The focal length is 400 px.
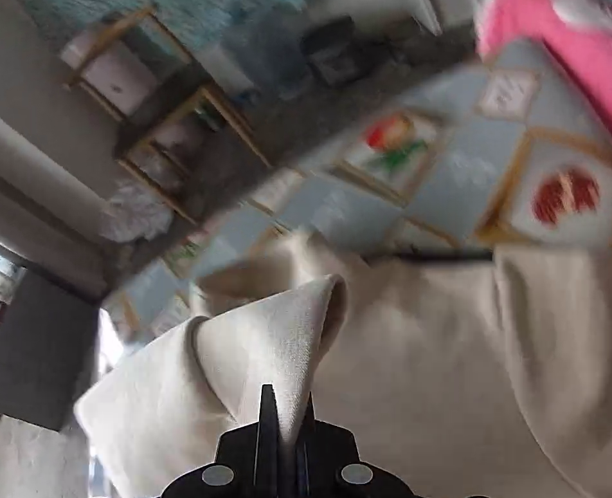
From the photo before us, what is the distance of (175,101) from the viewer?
1304 mm

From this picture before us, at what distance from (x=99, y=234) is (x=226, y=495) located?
1.71 m

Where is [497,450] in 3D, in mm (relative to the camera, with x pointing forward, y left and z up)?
(222, -133, -132)

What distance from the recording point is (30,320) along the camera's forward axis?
1139 mm

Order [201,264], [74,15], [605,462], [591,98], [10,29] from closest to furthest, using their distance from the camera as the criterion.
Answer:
1. [605,462]
2. [591,98]
3. [201,264]
4. [10,29]
5. [74,15]

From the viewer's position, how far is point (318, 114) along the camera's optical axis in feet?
5.05

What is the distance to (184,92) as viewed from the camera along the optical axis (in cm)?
130.9

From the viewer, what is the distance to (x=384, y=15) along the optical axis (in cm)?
152.8

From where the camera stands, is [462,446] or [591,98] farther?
[591,98]

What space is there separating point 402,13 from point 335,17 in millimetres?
295

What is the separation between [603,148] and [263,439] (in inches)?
16.51

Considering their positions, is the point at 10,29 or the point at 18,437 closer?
the point at 10,29

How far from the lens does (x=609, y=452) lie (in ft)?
0.60

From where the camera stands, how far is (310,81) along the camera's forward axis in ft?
5.31

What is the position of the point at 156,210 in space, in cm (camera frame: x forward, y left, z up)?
(153.0, 60.2, 16.6)

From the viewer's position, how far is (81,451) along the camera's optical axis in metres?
1.16

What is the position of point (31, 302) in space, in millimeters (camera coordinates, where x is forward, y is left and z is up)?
(1145, 965, -159)

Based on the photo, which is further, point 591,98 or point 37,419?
point 37,419

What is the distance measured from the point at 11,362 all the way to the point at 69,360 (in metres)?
0.24

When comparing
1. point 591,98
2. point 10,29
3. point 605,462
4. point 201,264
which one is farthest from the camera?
point 10,29

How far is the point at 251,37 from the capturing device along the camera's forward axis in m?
1.59

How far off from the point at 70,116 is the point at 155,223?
0.59 metres

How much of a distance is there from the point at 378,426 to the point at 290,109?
1593mm
